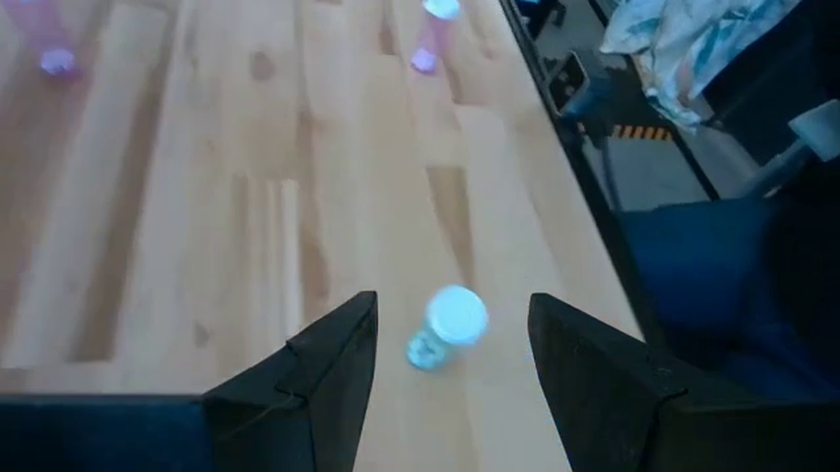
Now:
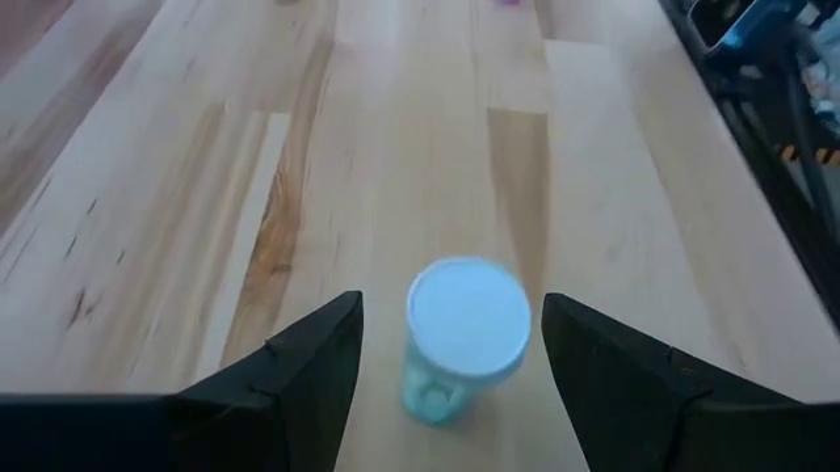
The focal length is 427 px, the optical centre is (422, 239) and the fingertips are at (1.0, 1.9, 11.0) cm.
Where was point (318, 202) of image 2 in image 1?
[332, 245]
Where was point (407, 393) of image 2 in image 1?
[411, 354]
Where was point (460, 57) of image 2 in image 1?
[401, 123]
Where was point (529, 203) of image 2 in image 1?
[461, 235]
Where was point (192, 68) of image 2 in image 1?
[212, 148]
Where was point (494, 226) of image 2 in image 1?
[443, 252]
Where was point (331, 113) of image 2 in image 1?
[323, 176]
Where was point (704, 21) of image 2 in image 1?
[555, 94]
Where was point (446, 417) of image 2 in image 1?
[436, 365]
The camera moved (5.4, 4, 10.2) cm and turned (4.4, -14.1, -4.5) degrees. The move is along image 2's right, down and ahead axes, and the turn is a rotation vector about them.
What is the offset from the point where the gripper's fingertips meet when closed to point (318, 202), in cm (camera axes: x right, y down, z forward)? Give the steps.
Match in image 1: (332, 245)
Lens distortion: small
Without the rotation = (332, 245) rotated by (-4.4, 14.1, 4.5) degrees = (437, 275)
Disparity in x = 437 − 318 = 119 px
Pixels from centre = 437 − 422 = 15 px
Depth = (focal length × move right − pixels from centre × move ahead) ÷ disparity = (427 × 5.4 − 15 × 10.2) ÷ 119 = (2305.8 − 153) ÷ 119 = 2152.8 ÷ 119 = 18.1 cm
Right of the camera = (x − centre x) × depth ÷ focal length = (318 − 422) × 18.1 ÷ 427 = -4.4 cm
Down from the camera = (y − centre y) × depth ÷ focal length = (202 − 239) × 18.1 ÷ 427 = -1.6 cm
From the fingertips = (right, down, depth) − fingertips = (-4.4, -1.6, 18.1) − (1.0, 1.9, 11.0) = (-5.4, -3.5, 7.1) cm
Is that point where the fingertips would close? no
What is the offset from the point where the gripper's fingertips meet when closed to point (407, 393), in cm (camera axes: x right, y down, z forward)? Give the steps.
Match in image 1: (411, 354)
Lens distortion: small
Without the rotation = (411, 354) rotated by (-4.4, 14.1, 4.5) degrees = (508, 396)
Disparity in x = 508 − 407 = 101 px
Pixels from centre = 508 − 422 = 86 px
Depth = (focal length × move right − pixels from centre × move ahead) ÷ disparity = (427 × 5.4 − 86 × 10.2) ÷ 101 = (2305.8 − 877.2) ÷ 101 = 1428.6 ÷ 101 = 14.1 cm
Right of the camera = (x − centre x) × depth ÷ focal length = (407 − 422) × 14.1 ÷ 427 = -0.5 cm
Down from the camera = (y − centre y) × depth ÷ focal length = (393 − 239) × 14.1 ÷ 427 = 5.1 cm
From the fingertips = (right, down, depth) − fingertips = (-0.5, 5.1, 14.1) − (1.0, 1.9, 11.0) = (-1.5, 3.2, 3.1) cm
Is that point where the fingertips would close? no
